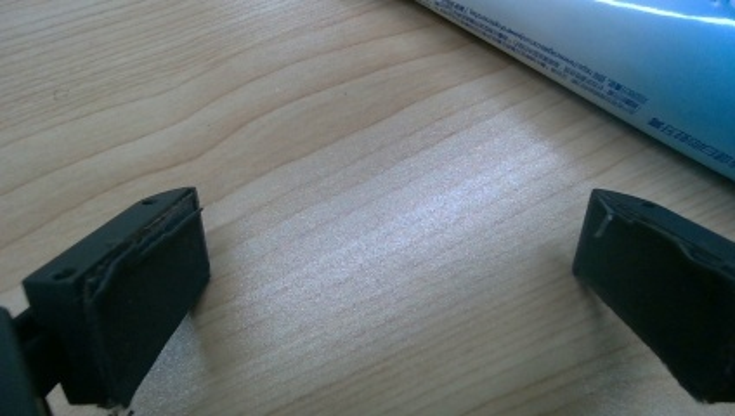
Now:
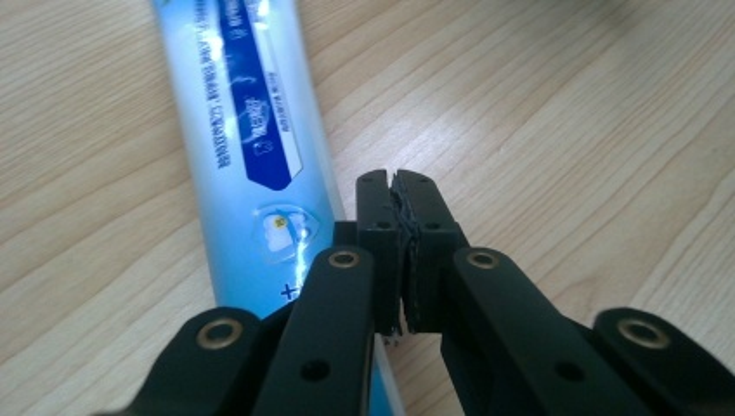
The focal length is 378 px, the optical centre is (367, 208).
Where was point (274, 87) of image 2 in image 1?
out of view
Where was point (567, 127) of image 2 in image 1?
out of view
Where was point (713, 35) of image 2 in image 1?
out of view
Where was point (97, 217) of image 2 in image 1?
[367, 65]
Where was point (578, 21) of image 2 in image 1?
out of view
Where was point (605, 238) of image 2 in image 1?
out of view
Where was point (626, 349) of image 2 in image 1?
on the gripper
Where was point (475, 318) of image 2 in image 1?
on the gripper
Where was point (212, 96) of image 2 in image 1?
out of view
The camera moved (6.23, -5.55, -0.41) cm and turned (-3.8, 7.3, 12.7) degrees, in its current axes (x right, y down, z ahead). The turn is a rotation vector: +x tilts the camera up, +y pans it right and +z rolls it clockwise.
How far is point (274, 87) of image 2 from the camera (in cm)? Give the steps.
Match in image 1: out of view, so can't triangulate
Depth: about 10.9 cm
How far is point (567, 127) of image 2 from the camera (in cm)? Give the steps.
Match in image 1: out of view, so can't triangulate
Depth: about 14.5 cm
